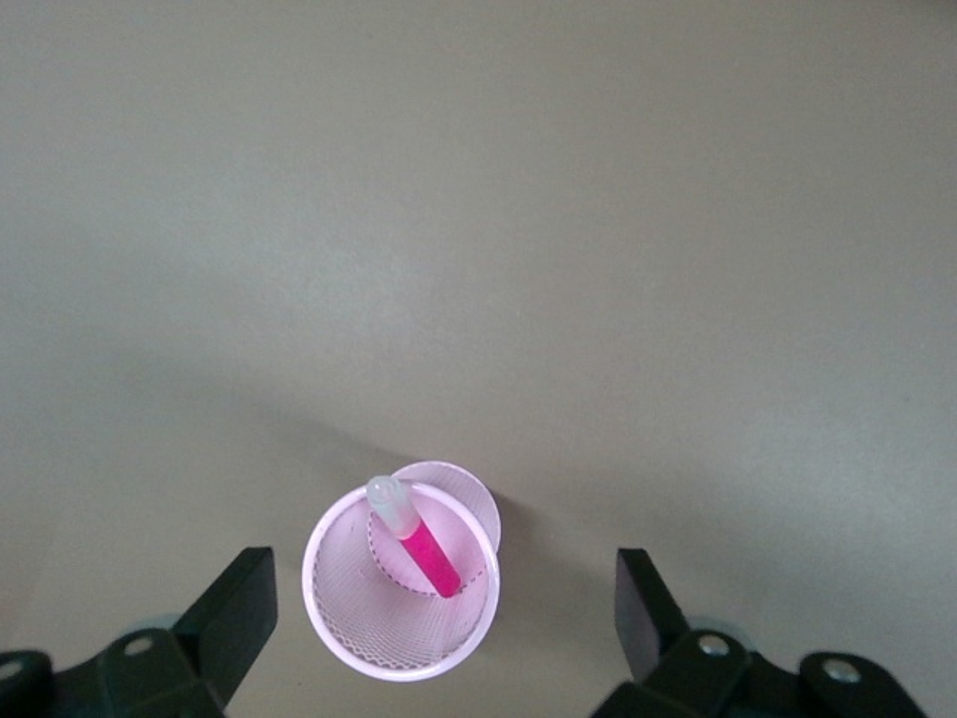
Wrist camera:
remaining TCP advance to the pink marker at (411, 539)?
[A] 185mm
[B] 105mm
-> B
How much more forward travel do the fingers need to be level with the pink cup at (401, 591)?
[A] 605mm
[B] 90mm
[C] 169mm
[D] 320mm
-> C
Is the gripper lined up with the pink cup at (401, 591) to within 40mm?
[A] No
[B] Yes
-> A
so is the pink marker at (411, 539) left of the tool tip or what
[A] No
[B] Yes
-> B
